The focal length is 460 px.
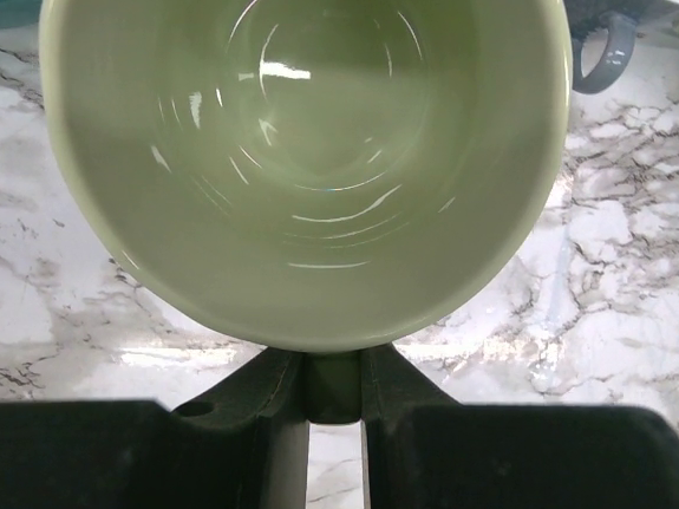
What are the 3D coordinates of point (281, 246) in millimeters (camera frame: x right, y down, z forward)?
(-14, -2, 117)

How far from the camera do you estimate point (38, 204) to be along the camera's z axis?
0.825 ft

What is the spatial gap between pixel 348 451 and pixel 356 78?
0.749 ft

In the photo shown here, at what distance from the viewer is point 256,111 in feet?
0.43

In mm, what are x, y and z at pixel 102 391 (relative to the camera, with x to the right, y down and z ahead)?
(-135, 78, 265)

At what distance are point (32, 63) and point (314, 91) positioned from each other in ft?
0.63

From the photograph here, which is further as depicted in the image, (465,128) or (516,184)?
(465,128)

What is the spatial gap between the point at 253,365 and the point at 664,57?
0.32 metres

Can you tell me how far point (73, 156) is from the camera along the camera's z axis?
79mm

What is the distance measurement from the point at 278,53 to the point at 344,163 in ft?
0.12

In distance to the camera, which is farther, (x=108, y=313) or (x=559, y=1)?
(x=108, y=313)

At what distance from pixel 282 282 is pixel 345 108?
2.39 inches

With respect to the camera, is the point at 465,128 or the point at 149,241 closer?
the point at 149,241

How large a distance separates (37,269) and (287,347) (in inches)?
8.81

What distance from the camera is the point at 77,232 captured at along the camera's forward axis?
255 mm

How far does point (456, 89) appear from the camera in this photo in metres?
0.12

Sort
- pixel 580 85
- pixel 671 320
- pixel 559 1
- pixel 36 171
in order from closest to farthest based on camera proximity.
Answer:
pixel 559 1, pixel 580 85, pixel 36 171, pixel 671 320

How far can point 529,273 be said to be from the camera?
284 millimetres

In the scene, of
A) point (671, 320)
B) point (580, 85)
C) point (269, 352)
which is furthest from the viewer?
point (671, 320)

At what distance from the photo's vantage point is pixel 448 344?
0.930ft

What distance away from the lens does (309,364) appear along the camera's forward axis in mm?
114

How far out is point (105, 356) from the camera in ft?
0.86

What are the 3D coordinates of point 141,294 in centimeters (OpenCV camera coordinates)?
(-11.1, 2.3, 26.1)
